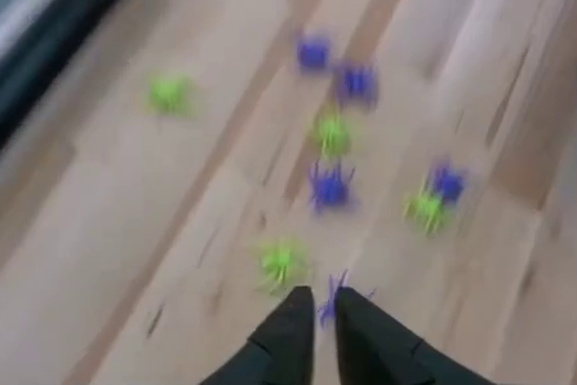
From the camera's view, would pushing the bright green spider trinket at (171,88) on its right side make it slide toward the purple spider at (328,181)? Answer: no
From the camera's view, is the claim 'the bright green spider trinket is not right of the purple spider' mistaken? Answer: no
